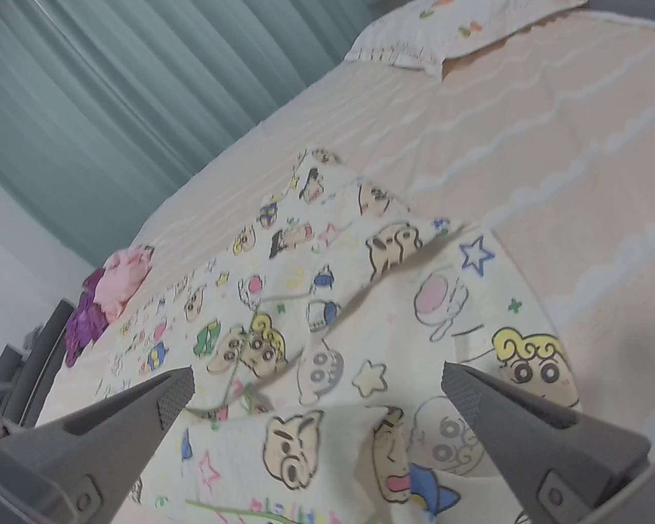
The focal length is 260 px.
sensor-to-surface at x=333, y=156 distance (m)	0.380
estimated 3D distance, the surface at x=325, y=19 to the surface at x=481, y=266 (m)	1.625
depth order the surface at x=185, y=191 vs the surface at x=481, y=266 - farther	surface at x=185, y=191
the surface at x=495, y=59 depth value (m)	0.294
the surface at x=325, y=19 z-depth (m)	1.096
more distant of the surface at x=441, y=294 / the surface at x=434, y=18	surface at x=434, y=18
